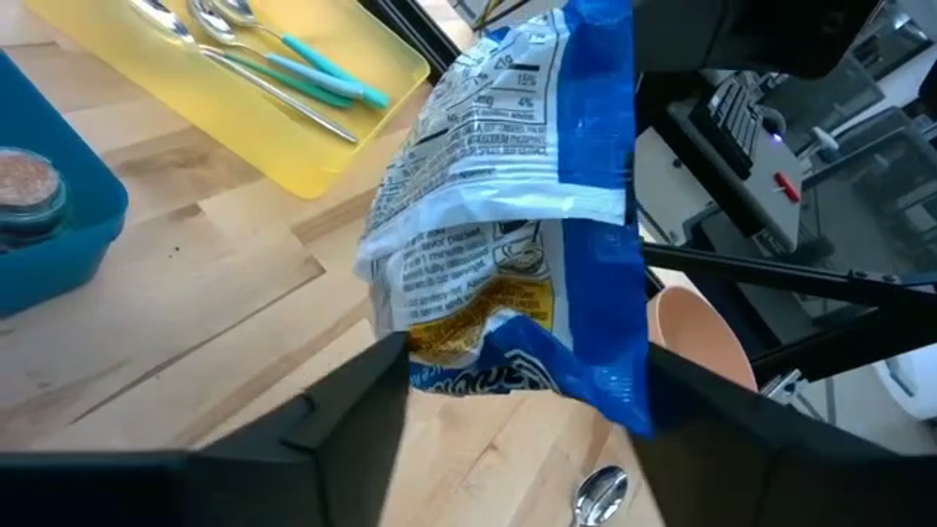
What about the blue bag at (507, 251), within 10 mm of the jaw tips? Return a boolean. false
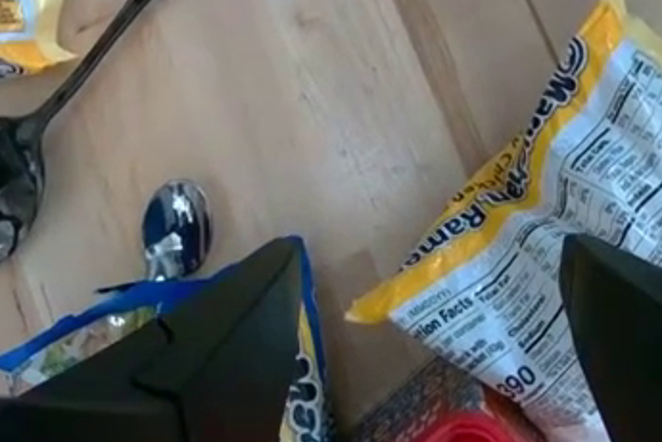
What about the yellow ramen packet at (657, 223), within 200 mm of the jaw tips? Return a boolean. true
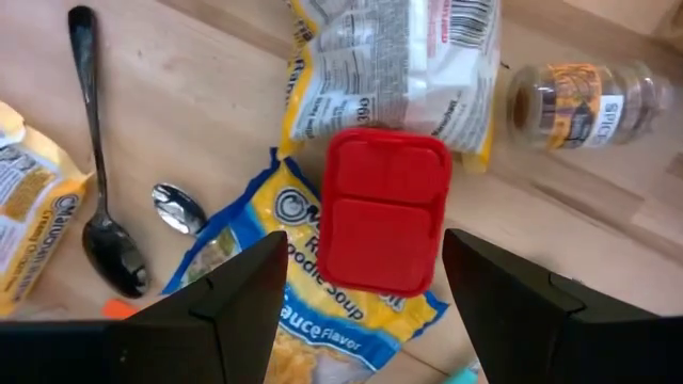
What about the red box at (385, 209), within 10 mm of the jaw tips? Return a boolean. false
